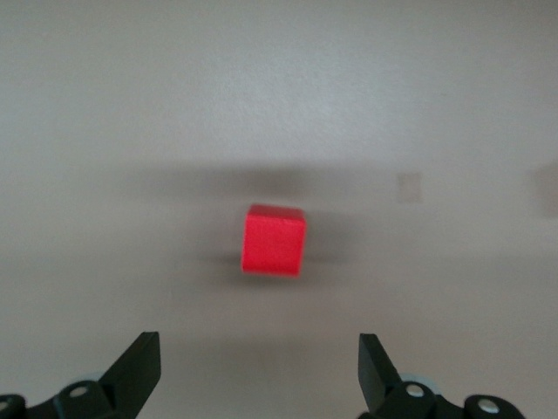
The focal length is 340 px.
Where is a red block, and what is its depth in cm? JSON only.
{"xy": [274, 229], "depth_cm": 27.3}
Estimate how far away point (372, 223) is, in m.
0.32
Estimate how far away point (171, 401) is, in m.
0.36
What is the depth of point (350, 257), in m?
0.33
